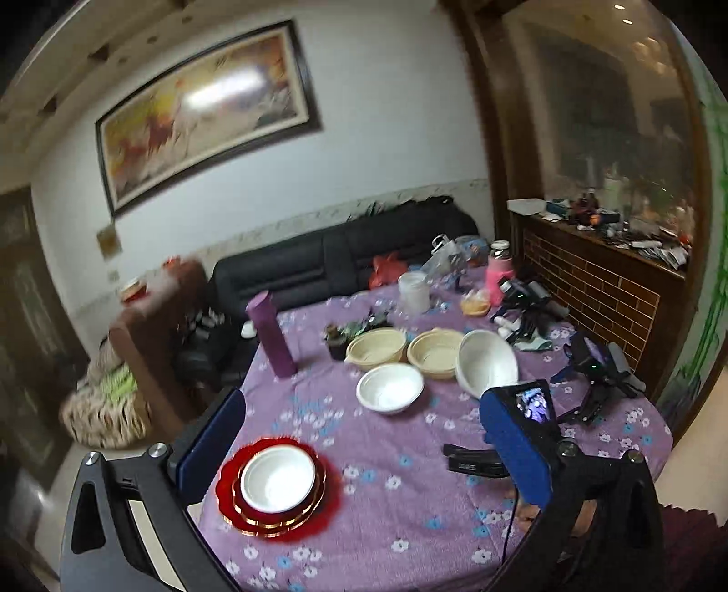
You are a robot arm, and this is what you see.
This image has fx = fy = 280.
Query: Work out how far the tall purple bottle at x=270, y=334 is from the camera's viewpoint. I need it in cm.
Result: 63.6
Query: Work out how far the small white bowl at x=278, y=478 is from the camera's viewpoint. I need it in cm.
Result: 39.6
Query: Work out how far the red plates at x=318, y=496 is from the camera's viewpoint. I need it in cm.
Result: 34.7
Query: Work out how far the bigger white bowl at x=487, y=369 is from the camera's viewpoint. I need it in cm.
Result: 53.7
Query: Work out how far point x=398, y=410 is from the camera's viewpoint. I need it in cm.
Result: 50.2
